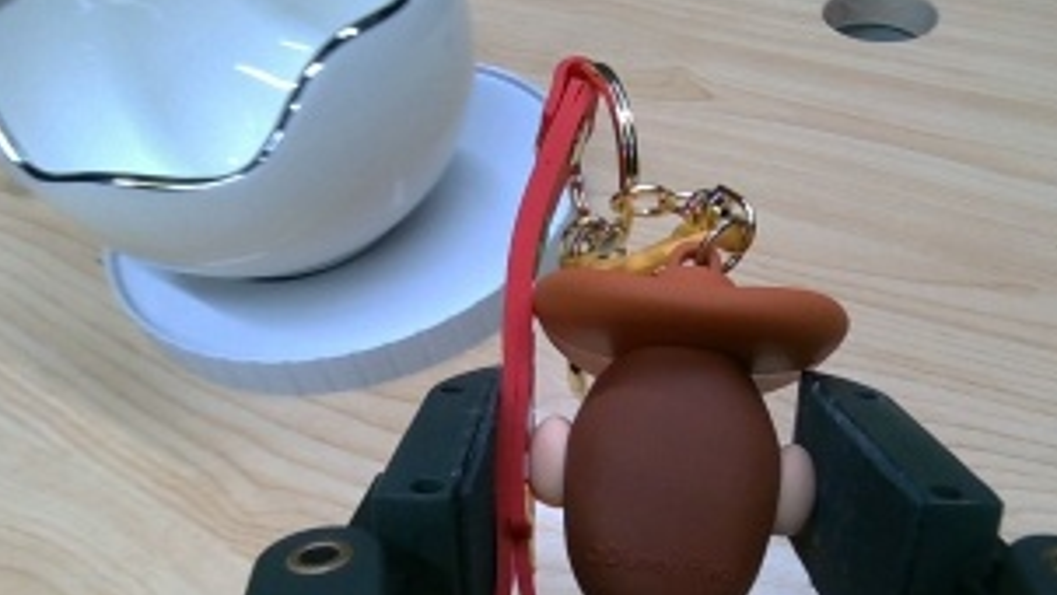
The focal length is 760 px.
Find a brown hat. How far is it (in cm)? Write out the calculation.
Position in the image: (610, 313)
Opposite edges: (538, 311), (845, 335)
Span in the image = sqrt((845 - 538)^2 + (335 - 311)^2) = 308 px
Real span ≈ 3.6 cm
Depth = focal length * real span / span in the image = 760 * 3.6 / 308 = 8.9 cm
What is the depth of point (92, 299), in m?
0.27
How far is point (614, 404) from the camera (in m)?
0.09
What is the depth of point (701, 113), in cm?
30.3
